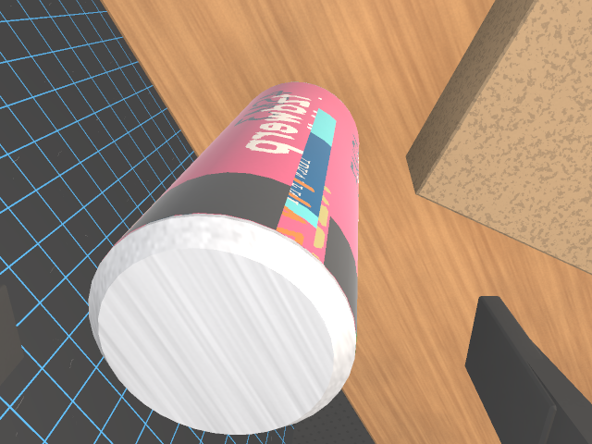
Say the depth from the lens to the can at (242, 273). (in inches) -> about 3.1 inches
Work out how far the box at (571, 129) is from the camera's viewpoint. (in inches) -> about 5.8 inches
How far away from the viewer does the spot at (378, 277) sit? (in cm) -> about 23.3 centimetres
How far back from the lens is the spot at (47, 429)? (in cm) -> about 48.4 centimetres
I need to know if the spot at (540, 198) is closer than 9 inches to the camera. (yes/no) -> yes
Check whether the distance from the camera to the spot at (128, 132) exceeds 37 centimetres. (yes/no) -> yes
